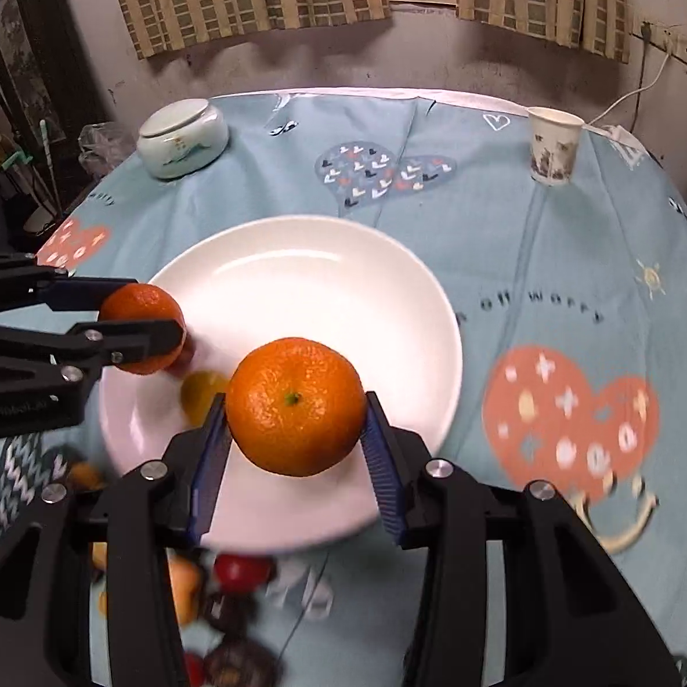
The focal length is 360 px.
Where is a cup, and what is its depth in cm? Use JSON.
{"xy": [556, 130], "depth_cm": 26.7}
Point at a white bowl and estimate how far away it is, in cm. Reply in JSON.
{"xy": [181, 138], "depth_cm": 41.2}
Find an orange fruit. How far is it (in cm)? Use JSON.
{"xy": [295, 397], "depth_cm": 9.7}
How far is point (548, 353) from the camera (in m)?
0.21
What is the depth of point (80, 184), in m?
1.37
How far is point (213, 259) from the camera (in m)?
0.30
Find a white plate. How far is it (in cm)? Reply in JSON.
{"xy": [333, 282], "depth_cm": 27.9}
